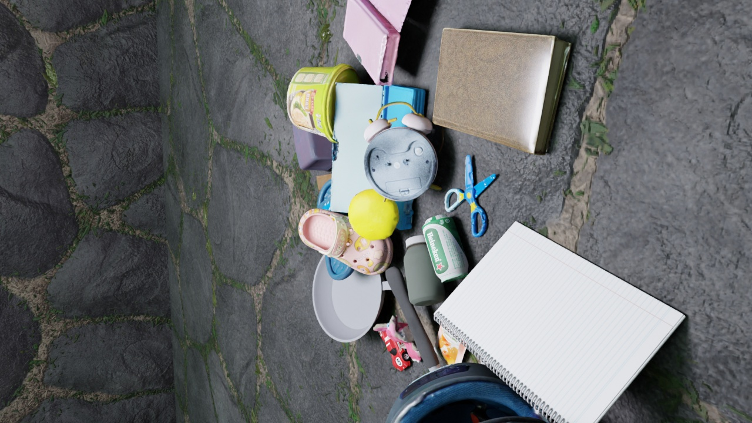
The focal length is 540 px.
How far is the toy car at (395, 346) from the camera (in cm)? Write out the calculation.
Edges: (382, 324), (405, 369)
True size parallel to the image plane ≈ 9.7 cm
Size in the image = √((405 − 382)² + (369 − 324)²) = 51 px
Distance = focal length × true size / size in the image = 540 × 9.7 / 51 = 102.7 cm
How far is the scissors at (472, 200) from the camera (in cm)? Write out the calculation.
Edges: (468, 154), (477, 237)
True size parallel to the image plane ≈ 12.7 cm
Size in the image = √((477 − 468)² + (237 − 154)²) = 83 px
Distance = focal length × true size / size in the image = 540 × 12.7 / 83 = 82.6 cm
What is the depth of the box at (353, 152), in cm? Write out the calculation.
Edges: (414, 87), (398, 230)
True size parallel to the image plane ≈ 25.7 cm
Size in the image = √((414 − 398)² + (230 − 87)²) = 144 px
Distance = focal length × true size / size in the image = 540 × 25.7 / 144 = 96.4 cm
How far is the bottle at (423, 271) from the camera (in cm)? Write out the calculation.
Edges: (412, 236), (429, 305)
True size parallel to the image plane ≈ 11.7 cm
Size in the image = √((429 − 412)² + (305 − 236)²) = 71 px
Distance = focal length × true size / size in the image = 540 × 11.7 / 71 = 89.0 cm
